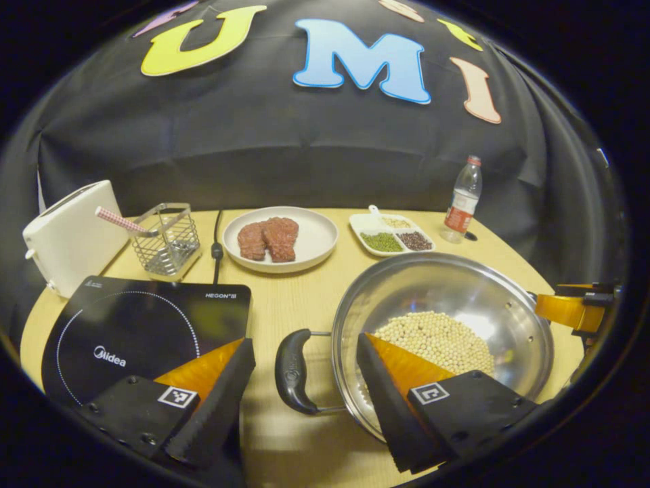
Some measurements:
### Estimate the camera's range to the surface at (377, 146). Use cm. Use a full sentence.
The distance from the camera to the surface at (377, 146) is 46.3 centimetres.

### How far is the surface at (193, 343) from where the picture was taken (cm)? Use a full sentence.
From the lens, the surface at (193, 343) is about 15.2 centimetres away.

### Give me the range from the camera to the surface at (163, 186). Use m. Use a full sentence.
The depth of the surface at (163, 186) is 0.431 metres.

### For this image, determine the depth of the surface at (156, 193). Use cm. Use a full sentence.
The surface at (156, 193) sits 43.7 centimetres from the camera.

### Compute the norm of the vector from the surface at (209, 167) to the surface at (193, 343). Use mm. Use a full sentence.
The distance of the surface at (209, 167) from the surface at (193, 343) is about 451 millimetres.

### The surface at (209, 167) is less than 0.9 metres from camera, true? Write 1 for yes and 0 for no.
1

